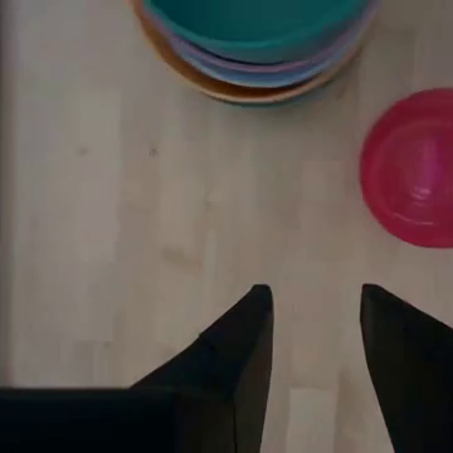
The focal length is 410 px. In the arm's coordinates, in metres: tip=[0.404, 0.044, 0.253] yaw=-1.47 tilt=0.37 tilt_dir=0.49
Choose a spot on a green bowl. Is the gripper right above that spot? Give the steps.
Green bowl: pixel (261, 32)
Where the gripper would land: (339, 250)
Error right in the picture ≈ -0.040 m
Error up in the picture ≈ 0.126 m
Picture right, in the arm's axes = (cos(yaw), sin(yaw)) = (cos(-1.47), sin(-1.47)) = (0.101, -0.995)
Picture up, in the arm's axes = (-sin(yaw), cos(yaw)) = (0.995, 0.101)
Move = error right × picture right + error up × picture up = -0.040 × (0.101, -0.995) + 0.126 × (0.995, 0.101) = (0.121, 0.053) m
New position = tip + move = (0.404, 0.044) + (0.121, 0.053) = (0.525, 0.097) m
Length of the move = √(0.121² + 0.053²) = 0.132 m
Lined up (within 0.02 m)? 0.132 ≥ 0.02, so no
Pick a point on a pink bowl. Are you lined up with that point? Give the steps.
Pink bowl: pixel (190, 49)
Where the gripper would land: (339, 250)
Error right in the picture ≈ -0.080 m
Error up in the picture ≈ 0.120 m
Picture right, in the arm's axes = (cos(yaw), sin(yaw)) = (cos(-1.47), sin(-1.47)) = (0.101, -0.995)
Picture up, in the arm's axes = (-sin(yaw), cos(yaw)) = (0.995, 0.101)
Move = error right × picture right + error up × picture up = -0.080 × (0.101, -0.995) + 0.120 × (0.995, 0.101) = (0.111, 0.092) m
New position = tip + move = (0.404, 0.044) + (0.111, 0.092) = (0.515, 0.136) m
Length of the move = √(0.111² + 0.092²) = 0.144 m
Lined up (within 0.02 m)? 0.144 ≥ 0.02, so no
